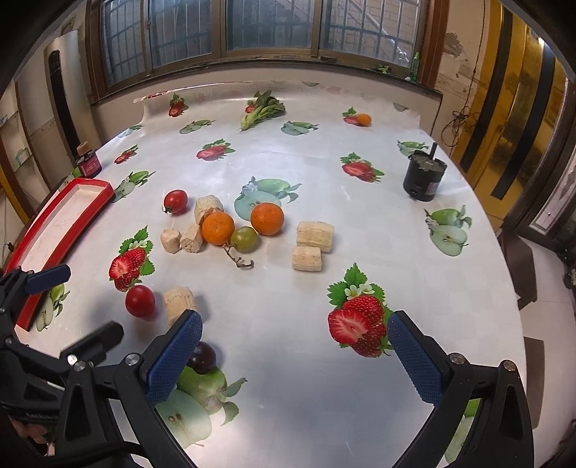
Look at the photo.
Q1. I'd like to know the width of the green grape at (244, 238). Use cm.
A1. The green grape at (244, 238) is approximately 2.7 centimetres in width.

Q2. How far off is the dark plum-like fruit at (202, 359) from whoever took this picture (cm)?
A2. The dark plum-like fruit at (202, 359) lies at roughly 14.3 centimetres from the camera.

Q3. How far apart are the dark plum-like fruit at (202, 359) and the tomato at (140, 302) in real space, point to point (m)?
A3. The estimated distance from the tomato at (140, 302) to the dark plum-like fruit at (202, 359) is 0.081 metres.

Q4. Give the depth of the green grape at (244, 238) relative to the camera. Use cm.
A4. The estimated depth of the green grape at (244, 238) from the camera is 21.8 centimetres.

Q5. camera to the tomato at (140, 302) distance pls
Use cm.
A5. From the lens, the tomato at (140, 302) is about 16.3 centimetres away.

